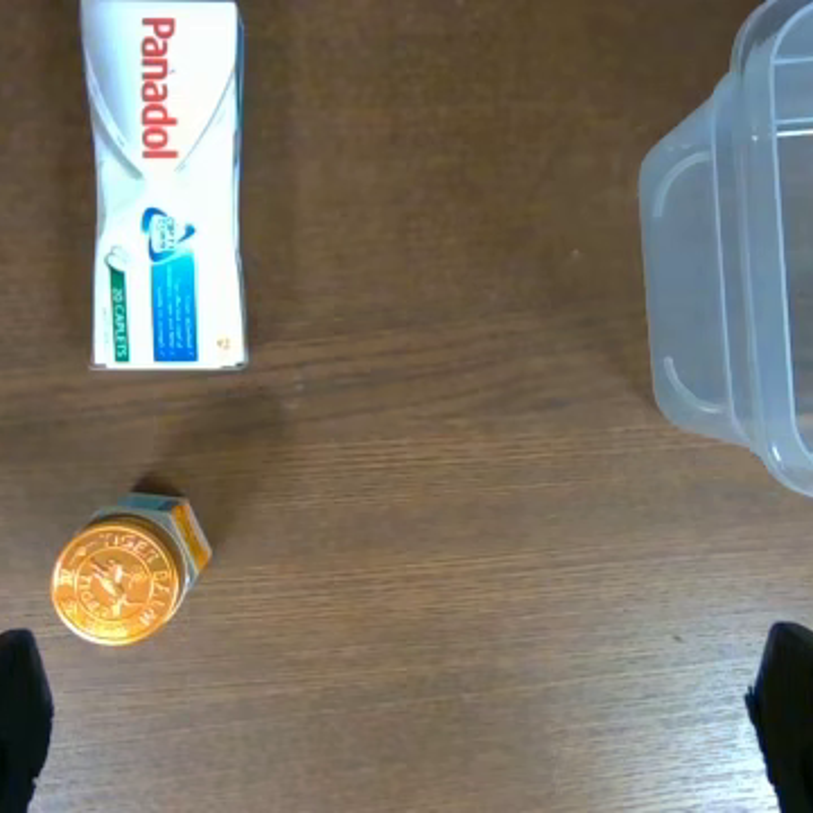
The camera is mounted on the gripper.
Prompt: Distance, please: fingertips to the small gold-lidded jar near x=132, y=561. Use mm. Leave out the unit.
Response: 153

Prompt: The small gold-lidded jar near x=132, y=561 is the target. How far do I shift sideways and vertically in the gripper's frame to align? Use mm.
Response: left: 84 / down: 67

